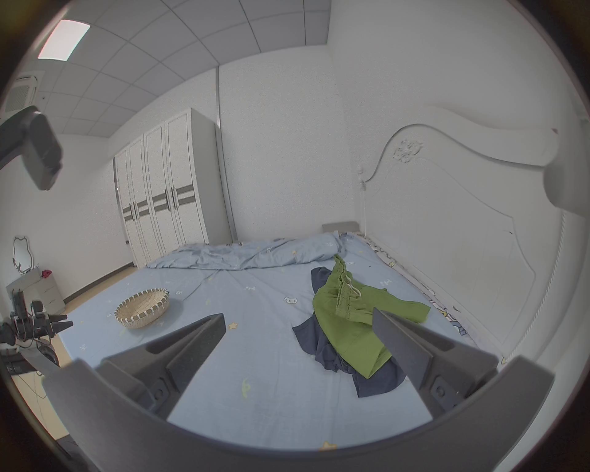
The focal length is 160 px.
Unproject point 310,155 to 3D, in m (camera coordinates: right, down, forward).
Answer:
(0.183, -0.941, 1.733)

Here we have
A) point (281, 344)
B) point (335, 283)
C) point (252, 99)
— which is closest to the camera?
point (281, 344)

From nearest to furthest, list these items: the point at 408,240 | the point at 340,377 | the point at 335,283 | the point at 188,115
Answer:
the point at 340,377 < the point at 335,283 < the point at 408,240 < the point at 188,115

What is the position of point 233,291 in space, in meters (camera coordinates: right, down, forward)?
(-0.289, 0.257, 0.703)

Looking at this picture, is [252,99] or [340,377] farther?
[252,99]

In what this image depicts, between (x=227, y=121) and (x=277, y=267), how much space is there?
196.1 centimetres

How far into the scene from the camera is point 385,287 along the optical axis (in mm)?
574

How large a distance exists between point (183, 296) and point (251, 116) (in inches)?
80.04

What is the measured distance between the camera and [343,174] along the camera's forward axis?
5.765ft

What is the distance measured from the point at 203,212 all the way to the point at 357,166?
5.165 ft

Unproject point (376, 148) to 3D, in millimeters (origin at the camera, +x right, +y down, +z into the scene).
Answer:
(508, -545, 842)

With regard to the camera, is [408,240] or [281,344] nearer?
[281,344]

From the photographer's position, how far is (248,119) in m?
1.655

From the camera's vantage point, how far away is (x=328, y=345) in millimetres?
352

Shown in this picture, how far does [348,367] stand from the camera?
0.935ft

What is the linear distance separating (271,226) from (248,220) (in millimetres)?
321

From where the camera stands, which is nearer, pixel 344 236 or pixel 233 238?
pixel 344 236

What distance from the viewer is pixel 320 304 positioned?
1.505 feet

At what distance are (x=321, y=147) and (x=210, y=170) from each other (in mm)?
1316

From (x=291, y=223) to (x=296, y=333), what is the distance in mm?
1583

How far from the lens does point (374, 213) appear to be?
104.6 cm

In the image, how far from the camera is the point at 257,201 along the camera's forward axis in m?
1.919

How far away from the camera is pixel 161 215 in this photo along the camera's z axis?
1.518m
